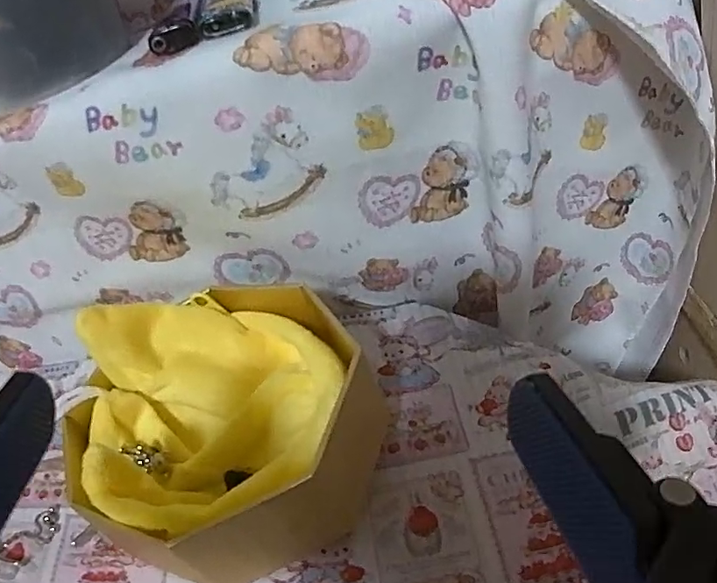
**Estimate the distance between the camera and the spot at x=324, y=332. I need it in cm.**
20.9 cm

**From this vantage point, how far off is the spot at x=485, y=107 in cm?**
19.7 cm

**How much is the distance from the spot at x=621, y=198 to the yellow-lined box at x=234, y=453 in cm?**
22.0 cm

